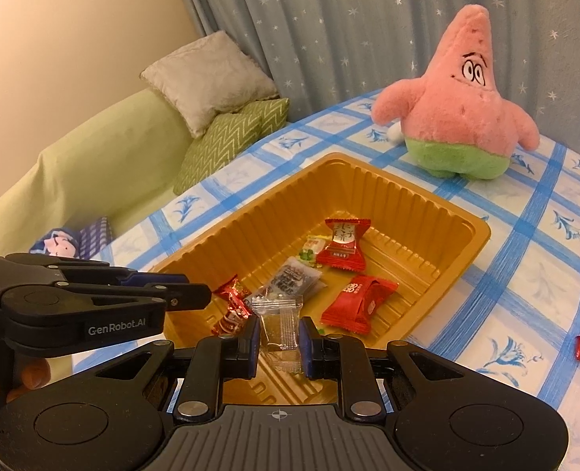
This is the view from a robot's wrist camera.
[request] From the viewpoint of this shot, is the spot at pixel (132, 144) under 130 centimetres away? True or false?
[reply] True
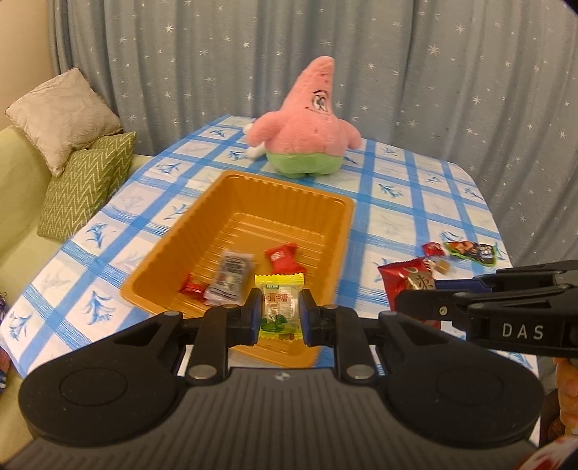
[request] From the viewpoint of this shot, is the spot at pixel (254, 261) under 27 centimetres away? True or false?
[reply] False
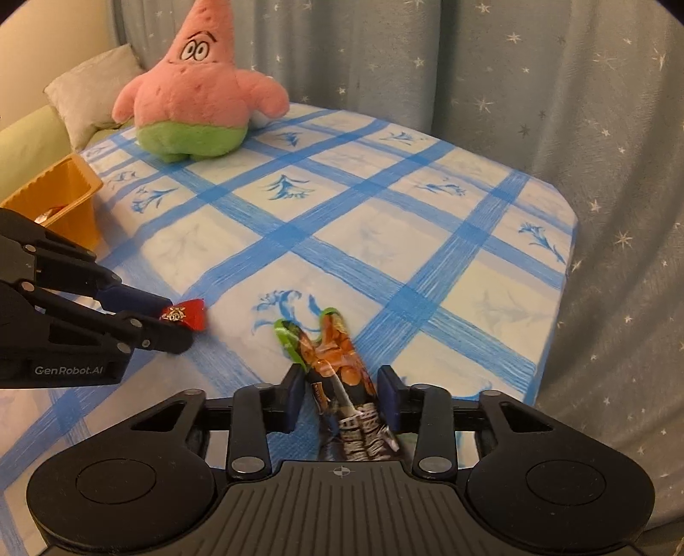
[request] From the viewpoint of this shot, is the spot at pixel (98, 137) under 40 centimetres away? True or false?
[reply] False
